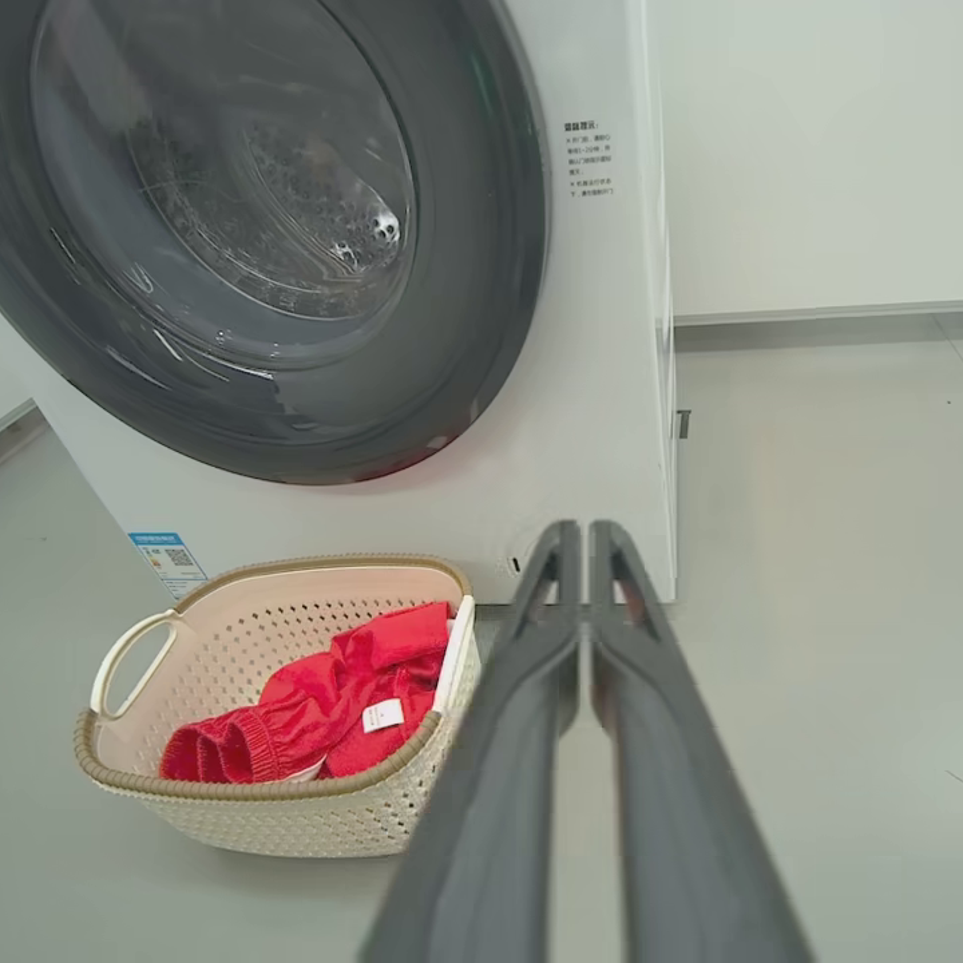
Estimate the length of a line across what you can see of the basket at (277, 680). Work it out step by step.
Physical span ≈ 23.2 cm
Opposite edges: (277, 563), (277, 855)
Apparent span = 855 - 563 = 292 px
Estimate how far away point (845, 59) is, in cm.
80.6
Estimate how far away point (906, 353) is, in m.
1.01
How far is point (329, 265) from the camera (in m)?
0.50
